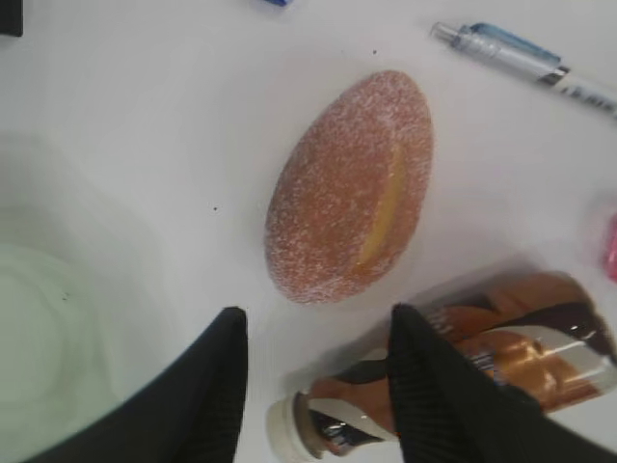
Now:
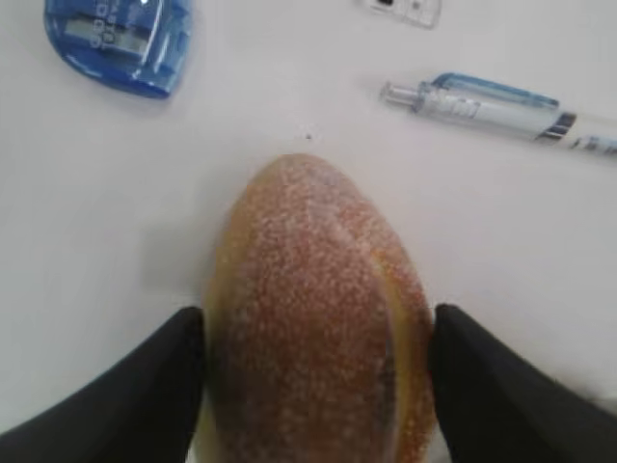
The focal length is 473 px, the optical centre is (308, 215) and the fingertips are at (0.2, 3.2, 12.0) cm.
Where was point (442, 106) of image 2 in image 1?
[473, 45]
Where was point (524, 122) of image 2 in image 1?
[530, 67]
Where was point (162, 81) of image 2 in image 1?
out of view
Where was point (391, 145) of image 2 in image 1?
[432, 67]
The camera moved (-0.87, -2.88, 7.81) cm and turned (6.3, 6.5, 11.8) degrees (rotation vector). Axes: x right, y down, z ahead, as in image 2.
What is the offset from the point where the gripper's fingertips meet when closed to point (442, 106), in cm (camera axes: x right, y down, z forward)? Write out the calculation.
In image 1: (473, 45)
Lens distortion: small
With the camera's turn undone = (473, 45) rotated by (-6.3, -6.5, -11.8) degrees = (380, 83)
Disparity in x = 380 - 442 = -62 px
Pixels from centre = 380 - 308 = 72 px
Depth = (focal length × move right - pixels from centre × move ahead) / disparity = (473 × (-0.87) - 72 × 7.81) / (-62) = (-411.51 - 562.32) / (-62) = -973.83 / (-62) = 15.7 cm
Right of the camera = (x - centre x) × depth / focal length = (442 - 308) × 15.7 / 473 = 4.4 cm
Down from the camera = (y - centre y) × depth / focal length = (106 - 215) × 15.7 / 473 = -3.6 cm
From the fingertips = (right, down, depth) - fingertips = (4.4, -3.6, 15.7) - (0.2, 3.2, 12.0) = (4.2, -6.8, 3.7) cm
Would the fingertips close on that exact spot? no
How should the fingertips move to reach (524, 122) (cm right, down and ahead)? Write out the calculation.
In image 1: (530, 67)
Lens distortion: small
With the camera's turn undone = (530, 67) rotated by (-6.3, -6.5, -11.8) degrees = (435, 93)
Disparity in x = 435 - 524 = -89 px
Pixels from centre = 435 - 308 = 127 px
Depth = (focal length × move right - pixels from centre × move ahead) / disparity = (473 × (-0.87) - 127 × 7.81) / (-89) = (-411.51 - 991.87) / (-89) = -1403.38 / (-89) = 15.8 cm
Right of the camera = (x - centre x) × depth / focal length = (524 - 308) × 15.8 / 473 = 7.2 cm
Down from the camera = (y - centre y) × depth / focal length = (122 - 215) × 15.8 / 473 = -3.1 cm
From the fingertips = (right, down, depth) - fingertips = (7.2, -3.1, 15.8) - (0.2, 3.2, 12.0) = (7.0, -6.3, 3.8) cm
Would the fingertips close on that exact spot? no
